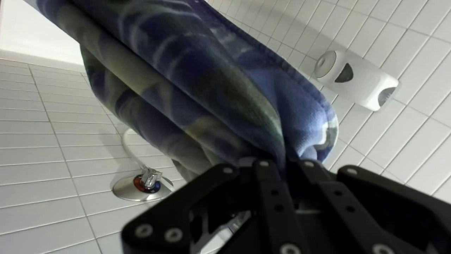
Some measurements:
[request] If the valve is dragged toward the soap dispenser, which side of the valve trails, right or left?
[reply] left
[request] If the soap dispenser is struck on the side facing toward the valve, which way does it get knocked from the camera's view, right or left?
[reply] right
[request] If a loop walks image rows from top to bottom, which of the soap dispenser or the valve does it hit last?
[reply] the valve
